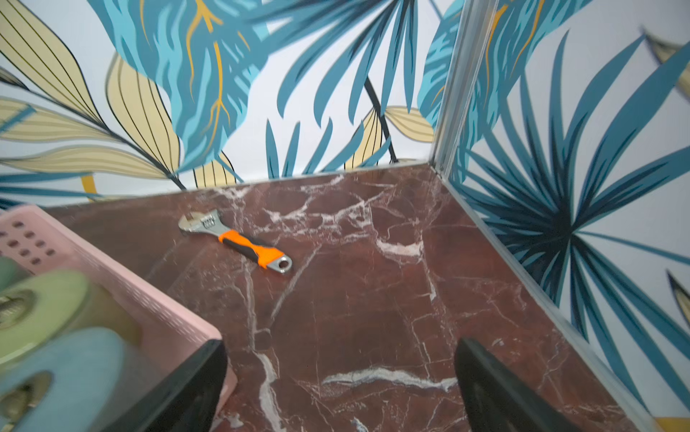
Question: The basket at pixel (x=169, y=344) sits on which side of the fingers, left or right?
Answer: left

Question: After going 0.2 m forward, am I still short of the basket at pixel (x=169, y=344)? (yes/no)
Answer: no

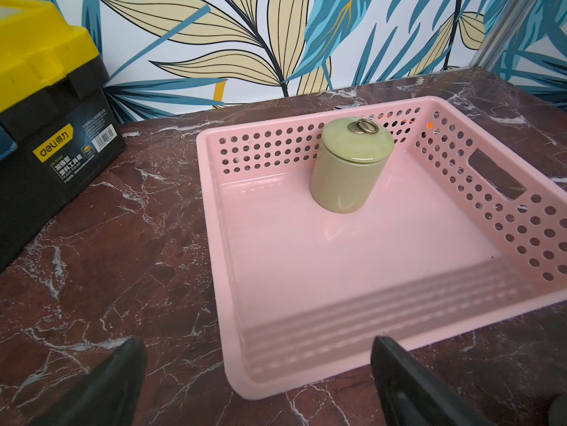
Question: The tea canister at pixel (x=356, y=147) sits on which side of the fingers, left or right?
Answer: right

Question: After going 0.3 m forward, am I still short of the tea canister at pixel (x=356, y=147)? (yes/no)
Answer: no

